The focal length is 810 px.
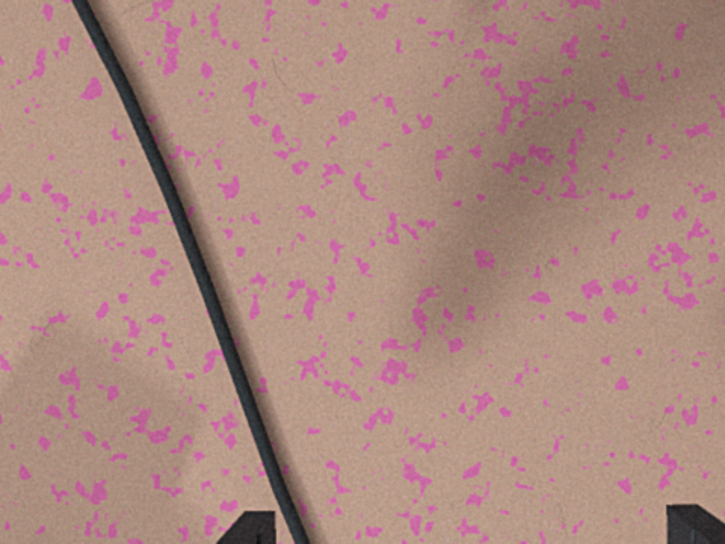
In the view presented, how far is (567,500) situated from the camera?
0.736ft

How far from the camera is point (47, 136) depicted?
233mm

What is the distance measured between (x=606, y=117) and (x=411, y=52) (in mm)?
57

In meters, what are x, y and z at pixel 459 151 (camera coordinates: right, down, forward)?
(0.027, -0.034, 0.226)

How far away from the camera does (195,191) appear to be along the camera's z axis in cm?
23.1

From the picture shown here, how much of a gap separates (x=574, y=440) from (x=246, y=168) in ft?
0.391

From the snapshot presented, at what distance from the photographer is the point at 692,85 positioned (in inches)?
8.72

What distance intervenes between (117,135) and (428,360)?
0.354ft

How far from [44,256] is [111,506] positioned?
7.3 centimetres

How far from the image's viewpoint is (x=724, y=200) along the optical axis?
0.725 feet

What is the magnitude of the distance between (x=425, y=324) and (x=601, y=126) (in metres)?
0.074

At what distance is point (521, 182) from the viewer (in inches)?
8.84

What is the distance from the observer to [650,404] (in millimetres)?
223

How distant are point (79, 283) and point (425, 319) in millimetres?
98

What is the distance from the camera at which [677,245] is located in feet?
0.728

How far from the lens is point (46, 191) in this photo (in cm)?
23.3

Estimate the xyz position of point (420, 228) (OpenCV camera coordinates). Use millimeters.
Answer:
(16, -12, 227)

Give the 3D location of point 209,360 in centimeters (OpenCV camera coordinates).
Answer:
(-4.3, 2.5, 23.1)
